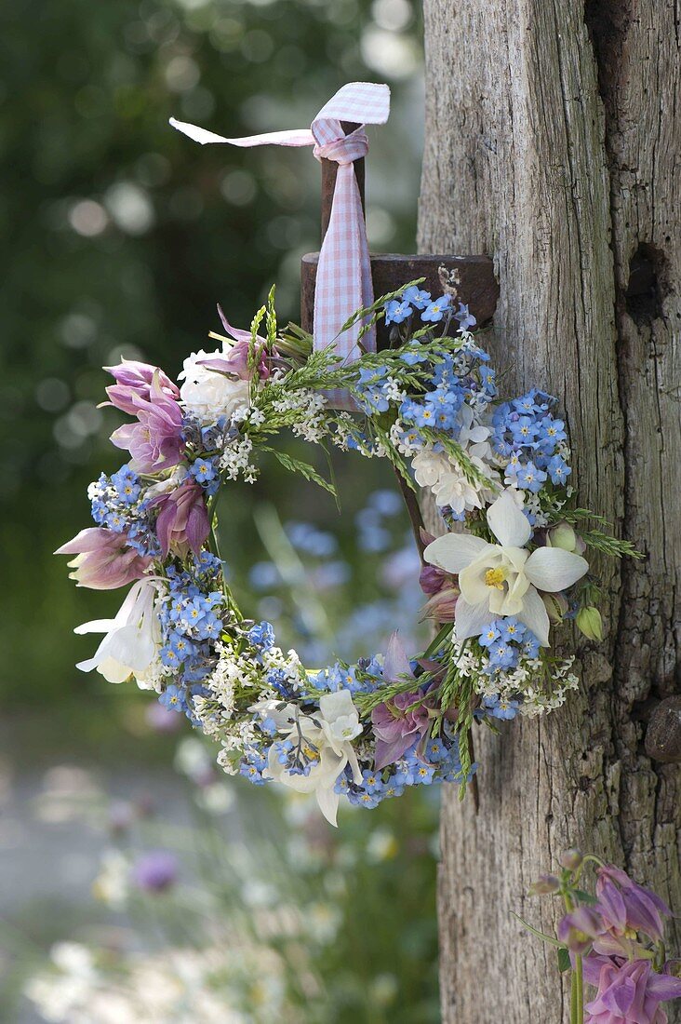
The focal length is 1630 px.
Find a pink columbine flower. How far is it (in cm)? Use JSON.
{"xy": [398, 710], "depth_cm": 59.3}
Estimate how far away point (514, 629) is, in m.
0.569
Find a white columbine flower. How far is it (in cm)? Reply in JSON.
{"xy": [504, 572], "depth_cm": 56.9}
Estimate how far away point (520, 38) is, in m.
0.607
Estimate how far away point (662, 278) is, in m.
0.627
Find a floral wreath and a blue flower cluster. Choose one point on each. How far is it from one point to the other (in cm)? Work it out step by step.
Floral wreath: pixel (459, 576), depth: about 57.4 cm
Blue flower cluster: pixel (192, 628), depth: about 59.8 cm
Difference in the image plane: about 9.9 cm
Depth difference = 59.8 - 57.4 = 2.4 cm
Straight-line distance = sqrt(difference in the image plane^2 + depth difference^2) = sqrt(9.9^2 + 2.4^2) = 10.2 cm
